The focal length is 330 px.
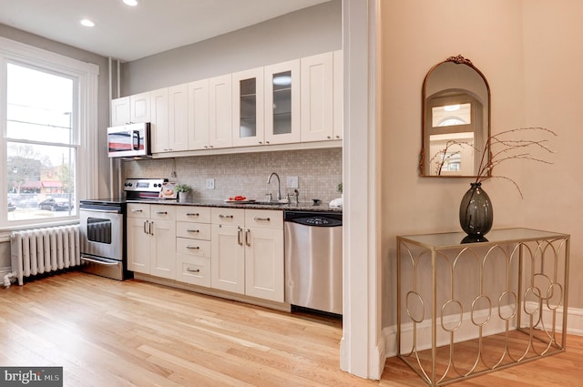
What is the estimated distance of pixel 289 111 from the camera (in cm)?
304

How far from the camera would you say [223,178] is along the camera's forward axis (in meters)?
3.85

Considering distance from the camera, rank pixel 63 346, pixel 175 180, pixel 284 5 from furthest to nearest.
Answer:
pixel 175 180, pixel 284 5, pixel 63 346

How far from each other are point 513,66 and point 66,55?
15.8 ft

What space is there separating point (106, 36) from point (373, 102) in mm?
3591

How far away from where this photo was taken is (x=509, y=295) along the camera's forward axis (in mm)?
2350

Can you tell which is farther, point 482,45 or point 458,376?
point 482,45

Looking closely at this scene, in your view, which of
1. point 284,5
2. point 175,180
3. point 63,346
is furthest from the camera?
point 175,180

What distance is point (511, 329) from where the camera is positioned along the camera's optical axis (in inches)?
92.5

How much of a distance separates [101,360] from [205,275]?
124cm

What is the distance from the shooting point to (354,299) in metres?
1.84

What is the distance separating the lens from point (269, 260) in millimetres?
2797

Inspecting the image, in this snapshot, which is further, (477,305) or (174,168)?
(174,168)

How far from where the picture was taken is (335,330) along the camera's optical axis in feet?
7.93

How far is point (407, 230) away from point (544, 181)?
1.15 m

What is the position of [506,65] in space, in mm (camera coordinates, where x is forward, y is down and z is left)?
(2342, -918, -1541)

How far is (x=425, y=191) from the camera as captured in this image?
2133 millimetres

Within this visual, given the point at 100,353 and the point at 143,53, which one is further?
the point at 143,53

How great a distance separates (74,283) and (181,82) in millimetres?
2635

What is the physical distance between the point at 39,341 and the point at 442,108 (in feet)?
10.2

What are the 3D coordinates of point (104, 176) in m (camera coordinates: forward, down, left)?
(4.53, -0.24, 2.59)

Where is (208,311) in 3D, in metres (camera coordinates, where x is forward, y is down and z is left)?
(2.76, 1.00, 0.70)

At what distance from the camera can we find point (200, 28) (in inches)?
143
